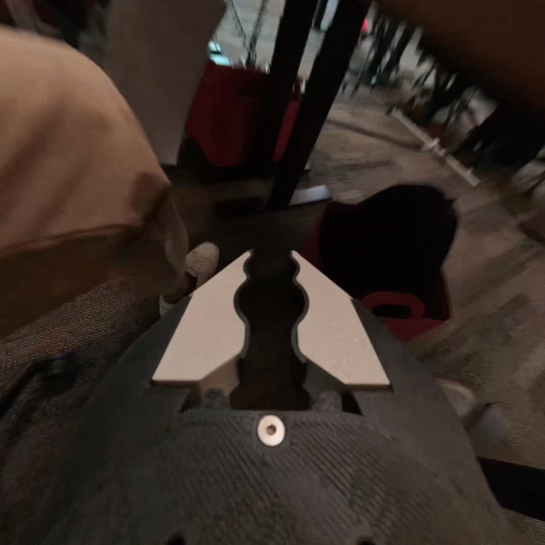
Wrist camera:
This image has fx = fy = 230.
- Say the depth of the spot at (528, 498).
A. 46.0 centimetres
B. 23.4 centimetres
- A
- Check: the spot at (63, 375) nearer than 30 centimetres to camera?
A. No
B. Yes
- A
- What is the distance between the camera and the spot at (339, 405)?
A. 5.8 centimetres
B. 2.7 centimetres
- A
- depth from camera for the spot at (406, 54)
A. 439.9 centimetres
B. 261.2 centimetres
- B
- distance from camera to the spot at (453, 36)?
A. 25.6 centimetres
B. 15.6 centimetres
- B
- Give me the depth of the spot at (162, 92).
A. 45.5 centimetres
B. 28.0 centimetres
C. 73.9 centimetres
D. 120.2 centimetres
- A
